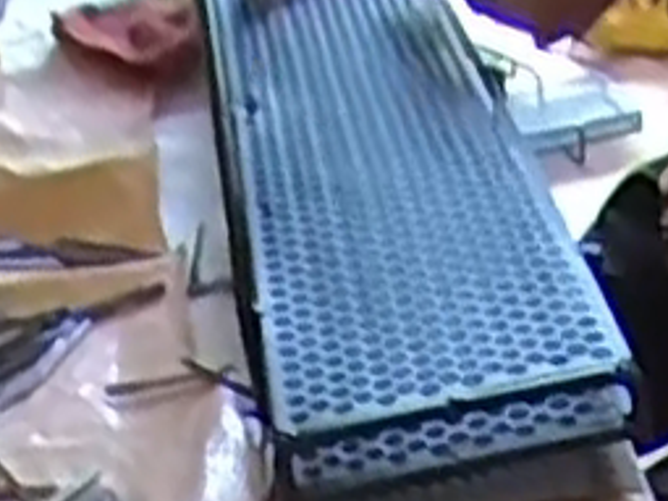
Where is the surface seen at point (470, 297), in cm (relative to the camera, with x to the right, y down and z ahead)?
(5.8, 2.0, 67.0)

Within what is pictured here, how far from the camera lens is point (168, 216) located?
2.999 ft

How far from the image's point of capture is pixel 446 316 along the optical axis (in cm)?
66.3

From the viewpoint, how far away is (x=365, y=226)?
0.732 metres

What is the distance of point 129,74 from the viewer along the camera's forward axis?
1058mm

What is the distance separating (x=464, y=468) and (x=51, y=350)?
0.268 meters

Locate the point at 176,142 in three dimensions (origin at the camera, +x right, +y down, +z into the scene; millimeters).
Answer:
(-91, -63, 932)

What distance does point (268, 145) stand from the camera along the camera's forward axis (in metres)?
0.824

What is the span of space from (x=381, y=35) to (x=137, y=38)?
0.227 metres

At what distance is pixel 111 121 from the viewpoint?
1.018 m

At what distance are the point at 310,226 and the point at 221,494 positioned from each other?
0.459ft

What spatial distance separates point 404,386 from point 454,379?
0.89 inches

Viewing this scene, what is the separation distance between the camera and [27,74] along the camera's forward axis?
3.714 ft

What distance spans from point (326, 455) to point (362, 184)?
17.3 centimetres

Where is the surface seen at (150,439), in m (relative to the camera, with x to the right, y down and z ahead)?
(-0.083, 0.086, 0.725)

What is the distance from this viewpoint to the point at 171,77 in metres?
1.020

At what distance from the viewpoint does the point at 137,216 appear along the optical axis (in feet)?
2.954

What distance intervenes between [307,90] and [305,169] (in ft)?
0.472
